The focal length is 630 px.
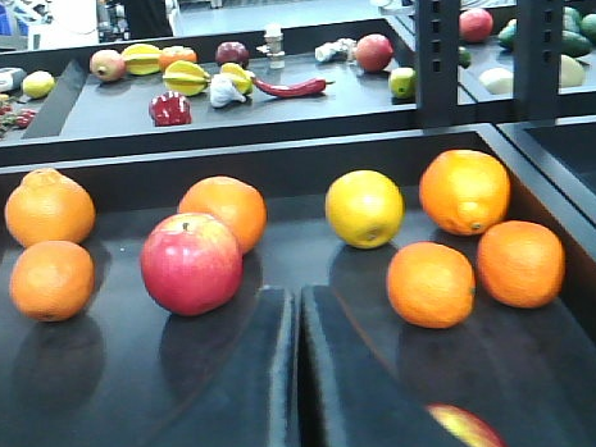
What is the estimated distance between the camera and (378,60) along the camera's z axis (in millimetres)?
1316

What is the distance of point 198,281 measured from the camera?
57.8cm

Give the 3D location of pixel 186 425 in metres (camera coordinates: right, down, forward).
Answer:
(-0.013, 0.023, 0.075)

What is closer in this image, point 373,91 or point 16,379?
point 16,379

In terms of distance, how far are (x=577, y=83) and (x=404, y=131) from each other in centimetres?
39.9

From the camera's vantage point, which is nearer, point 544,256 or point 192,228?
point 544,256

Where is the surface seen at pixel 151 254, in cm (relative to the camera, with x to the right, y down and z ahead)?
(-13.4, 2.8, 58.6)

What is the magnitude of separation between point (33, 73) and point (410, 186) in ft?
3.677

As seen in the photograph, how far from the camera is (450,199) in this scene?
0.672 metres

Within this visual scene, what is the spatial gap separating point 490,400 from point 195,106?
0.903 m

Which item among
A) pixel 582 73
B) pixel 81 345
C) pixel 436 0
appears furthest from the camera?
pixel 582 73

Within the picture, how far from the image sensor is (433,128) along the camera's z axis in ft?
2.734

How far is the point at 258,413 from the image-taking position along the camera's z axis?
7.7cm

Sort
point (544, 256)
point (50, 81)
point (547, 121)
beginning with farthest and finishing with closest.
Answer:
point (50, 81) → point (547, 121) → point (544, 256)

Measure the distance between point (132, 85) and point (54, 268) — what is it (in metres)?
0.931

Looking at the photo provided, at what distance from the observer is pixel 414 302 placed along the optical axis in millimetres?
540

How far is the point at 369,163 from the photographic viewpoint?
827 millimetres

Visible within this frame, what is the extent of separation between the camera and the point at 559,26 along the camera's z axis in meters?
0.772

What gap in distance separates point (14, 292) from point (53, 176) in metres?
0.184

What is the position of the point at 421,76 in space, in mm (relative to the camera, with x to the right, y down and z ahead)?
(158, -189, 805)

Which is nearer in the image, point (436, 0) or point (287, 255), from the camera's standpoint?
point (287, 255)

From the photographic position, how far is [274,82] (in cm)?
135.3

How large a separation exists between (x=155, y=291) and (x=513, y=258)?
1.048 ft
